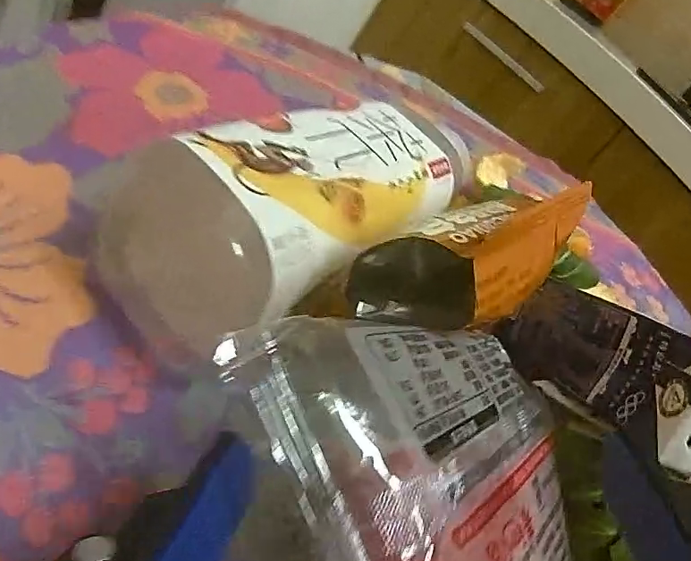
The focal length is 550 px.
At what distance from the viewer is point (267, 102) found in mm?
301

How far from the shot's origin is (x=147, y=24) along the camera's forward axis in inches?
11.78

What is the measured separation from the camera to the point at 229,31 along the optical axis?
340mm

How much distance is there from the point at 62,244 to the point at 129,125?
8.1cm

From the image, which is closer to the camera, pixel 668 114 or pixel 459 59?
pixel 668 114

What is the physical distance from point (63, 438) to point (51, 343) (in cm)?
3.1

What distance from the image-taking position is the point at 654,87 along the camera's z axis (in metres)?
0.601

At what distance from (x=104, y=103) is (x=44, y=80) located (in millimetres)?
35

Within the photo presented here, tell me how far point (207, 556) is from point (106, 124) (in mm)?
199

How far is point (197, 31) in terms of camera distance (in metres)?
0.320

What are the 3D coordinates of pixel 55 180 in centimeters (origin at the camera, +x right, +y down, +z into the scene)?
(-11.4, -3.9, 19.2)

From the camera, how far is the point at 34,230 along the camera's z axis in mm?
173

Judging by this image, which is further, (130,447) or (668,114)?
(668,114)

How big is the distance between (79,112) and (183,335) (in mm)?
136

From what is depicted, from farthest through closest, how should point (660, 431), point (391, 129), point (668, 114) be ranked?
point (668, 114)
point (391, 129)
point (660, 431)

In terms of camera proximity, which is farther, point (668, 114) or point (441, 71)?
point (441, 71)

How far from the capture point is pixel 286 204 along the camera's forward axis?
0.146 m

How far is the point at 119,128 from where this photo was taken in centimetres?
22.8

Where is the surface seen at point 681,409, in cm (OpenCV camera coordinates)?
(9.3, 3.6, 13.0)

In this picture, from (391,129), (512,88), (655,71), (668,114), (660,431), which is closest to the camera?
(660,431)

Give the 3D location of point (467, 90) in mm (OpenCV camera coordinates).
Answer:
(157, -256, 694)

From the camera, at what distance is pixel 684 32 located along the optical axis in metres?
0.919
